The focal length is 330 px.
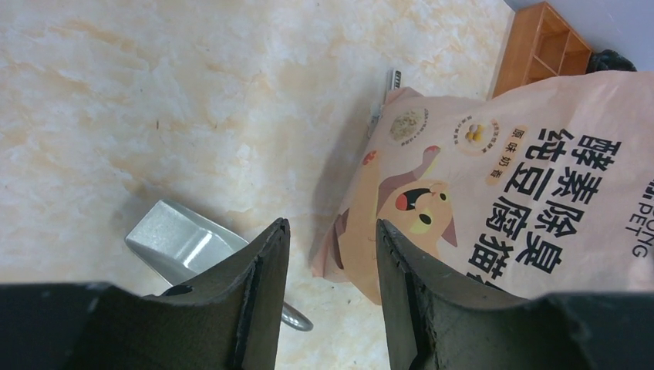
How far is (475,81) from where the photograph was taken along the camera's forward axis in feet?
1.782

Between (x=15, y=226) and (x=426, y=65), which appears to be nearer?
(x=15, y=226)

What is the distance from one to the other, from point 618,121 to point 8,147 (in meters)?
0.463

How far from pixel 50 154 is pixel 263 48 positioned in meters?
0.227

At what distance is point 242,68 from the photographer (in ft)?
1.183

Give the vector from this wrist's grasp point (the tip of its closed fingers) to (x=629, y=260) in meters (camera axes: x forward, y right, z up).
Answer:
(0.041, 0.172, -0.025)

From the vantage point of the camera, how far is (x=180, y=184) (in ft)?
1.136

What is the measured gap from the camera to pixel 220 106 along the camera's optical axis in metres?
0.355

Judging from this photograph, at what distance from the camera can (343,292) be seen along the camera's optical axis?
470mm

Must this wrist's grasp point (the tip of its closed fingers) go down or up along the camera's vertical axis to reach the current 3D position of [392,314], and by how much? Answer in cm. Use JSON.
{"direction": "down", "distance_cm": 2.2}

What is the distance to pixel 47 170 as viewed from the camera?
29.1cm

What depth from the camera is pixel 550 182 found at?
225 mm

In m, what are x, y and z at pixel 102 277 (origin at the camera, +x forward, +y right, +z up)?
(0.322, -0.225, -0.090)

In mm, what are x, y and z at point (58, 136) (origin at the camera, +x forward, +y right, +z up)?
(291, -242, 43)

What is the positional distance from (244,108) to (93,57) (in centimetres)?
14.1

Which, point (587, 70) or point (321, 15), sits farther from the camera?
point (587, 70)

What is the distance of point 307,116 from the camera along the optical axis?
40.7cm

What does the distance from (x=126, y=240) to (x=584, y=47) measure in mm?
788

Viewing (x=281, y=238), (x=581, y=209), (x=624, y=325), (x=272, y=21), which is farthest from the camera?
(x=272, y=21)

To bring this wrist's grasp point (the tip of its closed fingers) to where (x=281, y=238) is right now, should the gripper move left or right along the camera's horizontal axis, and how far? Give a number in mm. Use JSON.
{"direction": "left", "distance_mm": 18}

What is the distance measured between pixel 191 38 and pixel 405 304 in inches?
13.49

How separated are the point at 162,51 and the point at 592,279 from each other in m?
0.392

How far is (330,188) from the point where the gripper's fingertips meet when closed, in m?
0.287

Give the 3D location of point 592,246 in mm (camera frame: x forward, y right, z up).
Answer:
(202, 160, -38)

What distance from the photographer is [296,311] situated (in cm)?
39.2

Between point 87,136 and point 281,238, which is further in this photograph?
point 87,136

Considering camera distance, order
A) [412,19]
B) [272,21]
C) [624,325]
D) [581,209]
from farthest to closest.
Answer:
[412,19] > [272,21] > [581,209] > [624,325]
